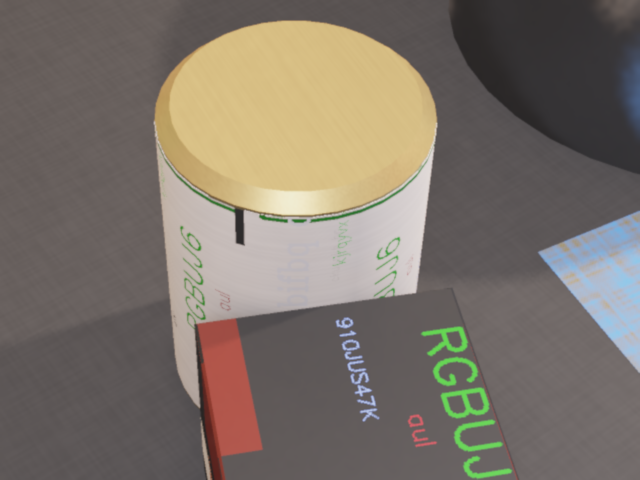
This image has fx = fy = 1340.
(1) what is distance of the can at [289, 175] to the camera
Use cm.
Solution: roughly 33.1 centimetres
(2) what is distance of the spot at [493, 358] to the camera
Use cm.
Solution: roughly 43.3 centimetres
(3) what is distance of the spot at [364, 341] to the camera
Use cm.
Solution: roughly 34.6 centimetres
(4) what is distance of the spot at [289, 246] to the camera
Use cm.
Solution: roughly 33.6 centimetres
(5) what is distance of the spot at [248, 166] to the camera
Use cm.
Solution: roughly 33.3 centimetres
(6) what is distance of the spot at [394, 281] to the camera
Use cm.
Solution: roughly 36.6 centimetres
